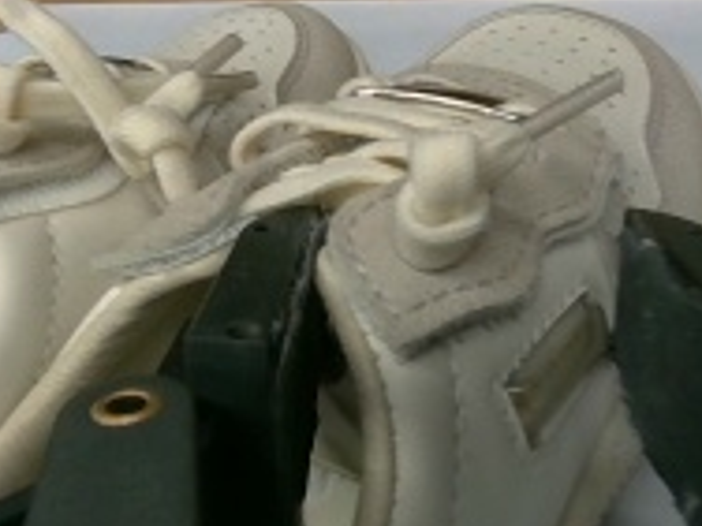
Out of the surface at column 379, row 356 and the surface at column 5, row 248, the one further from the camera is the surface at column 5, row 248.
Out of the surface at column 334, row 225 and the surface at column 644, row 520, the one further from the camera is the surface at column 644, row 520.
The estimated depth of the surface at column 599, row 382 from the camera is 9.5 cm.
